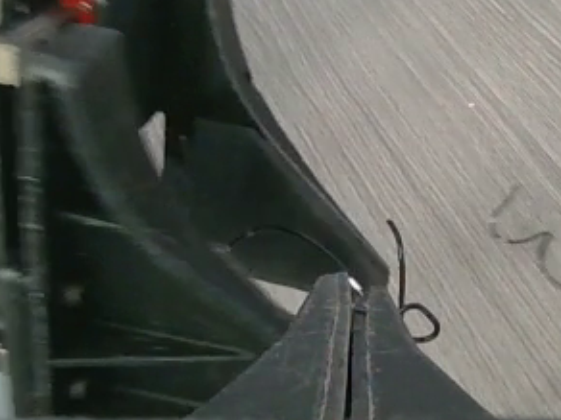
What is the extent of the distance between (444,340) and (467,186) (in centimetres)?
8.8

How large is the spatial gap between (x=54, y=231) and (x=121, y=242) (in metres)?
0.014

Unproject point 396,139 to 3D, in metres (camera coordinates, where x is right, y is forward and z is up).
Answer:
(0.072, 0.458, 0.044)

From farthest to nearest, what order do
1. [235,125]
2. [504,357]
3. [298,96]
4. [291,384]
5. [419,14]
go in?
[298,96] → [419,14] → [504,357] → [235,125] → [291,384]

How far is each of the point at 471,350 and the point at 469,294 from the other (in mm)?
30

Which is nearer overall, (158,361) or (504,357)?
(158,361)

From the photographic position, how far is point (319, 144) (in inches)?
19.34

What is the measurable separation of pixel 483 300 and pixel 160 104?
0.224m

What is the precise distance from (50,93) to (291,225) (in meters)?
0.101

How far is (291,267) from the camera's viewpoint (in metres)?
0.245

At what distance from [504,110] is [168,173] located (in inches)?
9.80

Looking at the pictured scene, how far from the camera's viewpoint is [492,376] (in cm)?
36.4

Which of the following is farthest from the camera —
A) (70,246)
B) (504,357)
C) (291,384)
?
(504,357)

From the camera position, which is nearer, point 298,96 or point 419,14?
point 419,14

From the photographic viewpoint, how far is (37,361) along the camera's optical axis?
0.181 meters

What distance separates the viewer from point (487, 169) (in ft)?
1.352

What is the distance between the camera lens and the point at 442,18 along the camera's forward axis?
0.475 m

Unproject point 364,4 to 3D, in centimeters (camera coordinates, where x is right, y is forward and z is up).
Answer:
(5.9, 52.1, 14.3)

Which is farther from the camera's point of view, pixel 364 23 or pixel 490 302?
pixel 364 23

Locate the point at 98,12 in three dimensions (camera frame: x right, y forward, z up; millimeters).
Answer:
(-41, 179, 46)

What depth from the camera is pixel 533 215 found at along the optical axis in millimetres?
385

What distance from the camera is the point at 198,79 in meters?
0.222

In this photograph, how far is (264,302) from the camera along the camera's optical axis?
184 mm
